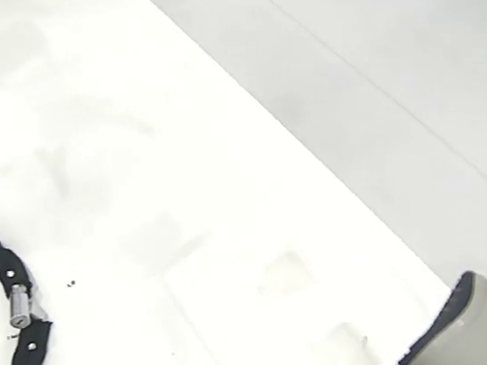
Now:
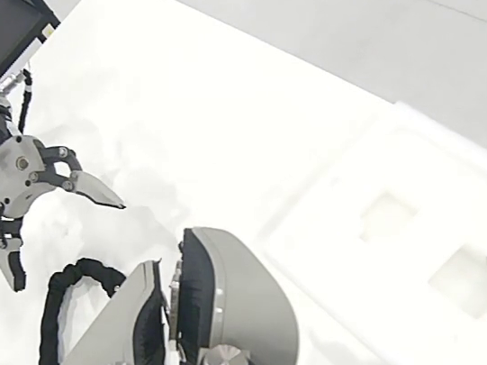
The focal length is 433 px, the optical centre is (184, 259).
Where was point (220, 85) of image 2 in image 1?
[173, 96]
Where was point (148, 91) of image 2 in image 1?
[97, 78]
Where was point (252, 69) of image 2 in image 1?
[207, 91]
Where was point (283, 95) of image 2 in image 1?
[230, 125]
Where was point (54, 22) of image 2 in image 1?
out of view
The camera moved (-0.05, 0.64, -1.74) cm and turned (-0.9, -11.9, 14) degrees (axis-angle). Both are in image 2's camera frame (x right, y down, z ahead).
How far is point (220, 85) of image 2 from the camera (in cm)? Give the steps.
Same point in image 1: (173, 96)
Lens distortion: small
Without the rotation = (173, 96) rotated by (0.9, 11.9, -14) degrees = (222, 84)
Parallax in x = 222 − 220 = 2 px, too small to triangulate
Depth ≈ 55.2 cm
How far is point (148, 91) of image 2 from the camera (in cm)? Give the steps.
Same point in image 1: (97, 78)
Lens distortion: small
Without the rotation = (97, 78) rotated by (0.9, 11.9, -14) degrees = (146, 91)
Parallax in x = 146 − 148 = -2 px, too small to triangulate
Depth ≈ 59.4 cm
